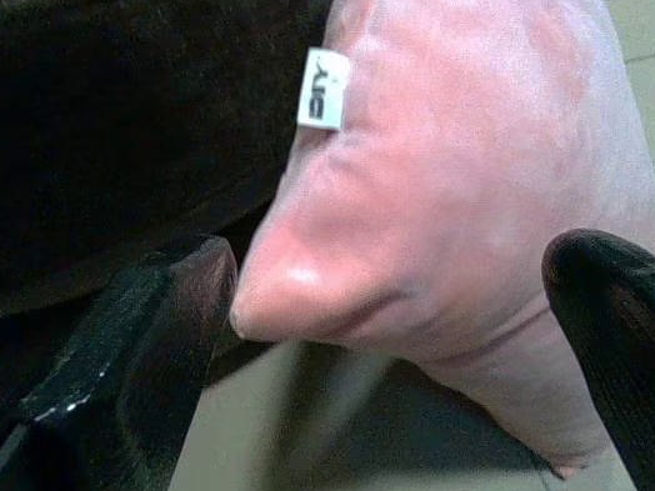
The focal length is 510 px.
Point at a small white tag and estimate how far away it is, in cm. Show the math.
Location: (320, 109)
Opposite edges: (318, 128), (329, 50)
Apparent size = √((329 − 318)² + (128 − 50)²) = 79 px
Physical size ≈ 3.0 cm
Distance = focal length × physical size / apparent size = 510 × 3.0 / 79 = 19.4 cm
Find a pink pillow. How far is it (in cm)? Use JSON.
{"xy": [490, 139], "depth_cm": 17.2}
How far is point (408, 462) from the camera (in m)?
0.406
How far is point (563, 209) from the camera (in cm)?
18.5
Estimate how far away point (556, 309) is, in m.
0.102
